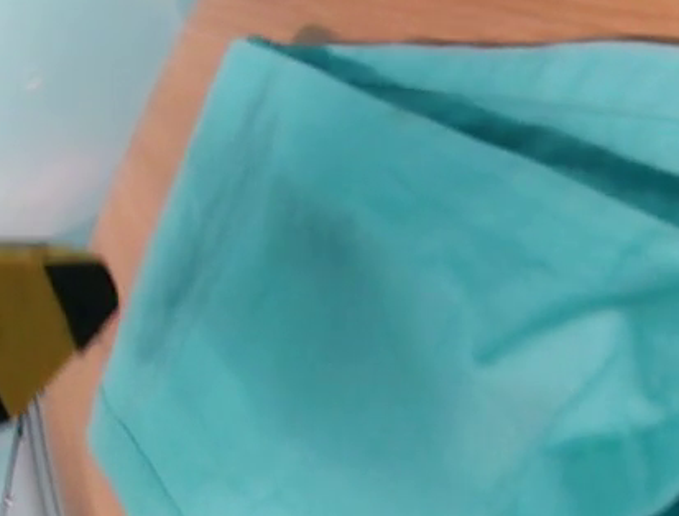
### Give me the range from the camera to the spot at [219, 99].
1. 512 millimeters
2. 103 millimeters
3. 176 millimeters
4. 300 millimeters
4.

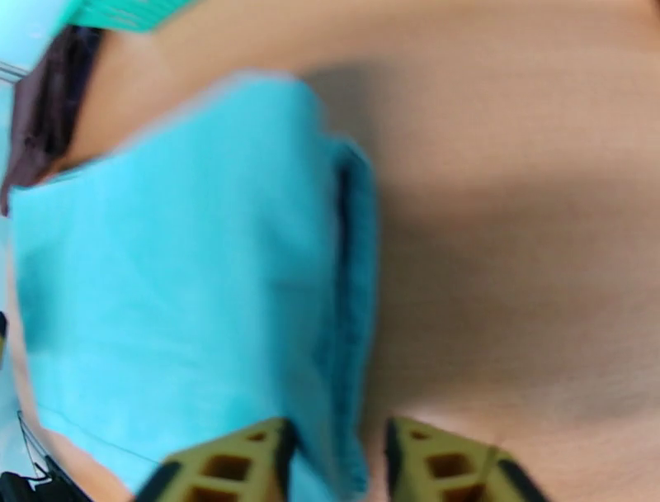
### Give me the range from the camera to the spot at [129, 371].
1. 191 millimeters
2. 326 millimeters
1.

